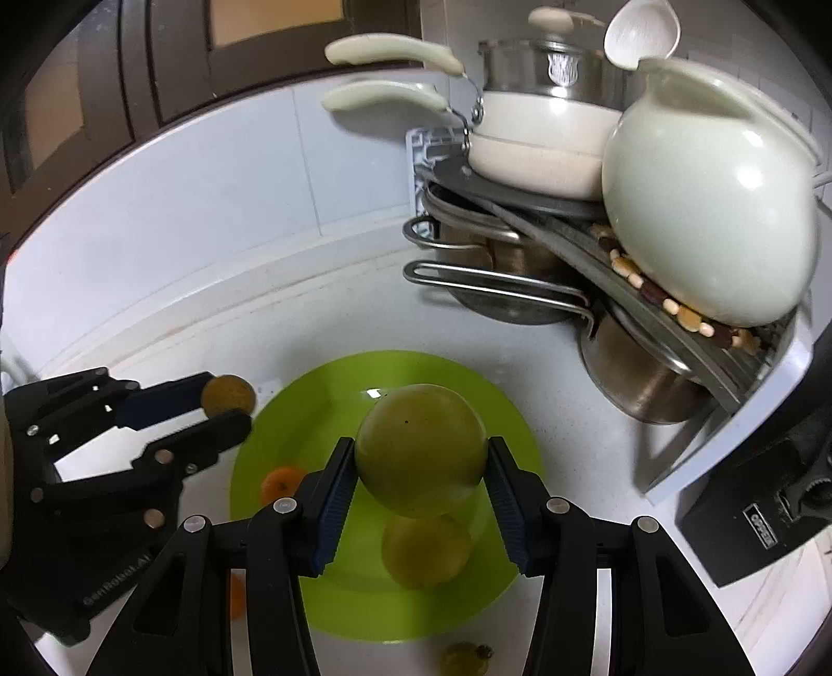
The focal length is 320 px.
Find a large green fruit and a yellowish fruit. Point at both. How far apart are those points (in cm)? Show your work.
Large green fruit: pixel (420, 444), depth ~ 9.3 cm
Yellowish fruit: pixel (423, 553), depth ~ 13.8 cm
Difference across the image ~ 7.2 cm
Depth difference = 13.8 - 9.3 = 4.5 cm
Distance = sqrt(difference across the image**2 + depth difference**2) = sqrt(7.2**2 + 4.5**2) = 8.5 cm
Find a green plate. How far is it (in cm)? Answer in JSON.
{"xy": [353, 601], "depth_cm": 14.6}
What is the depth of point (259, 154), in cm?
26.7
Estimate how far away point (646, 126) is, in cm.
9.5
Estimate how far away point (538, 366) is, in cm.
27.8
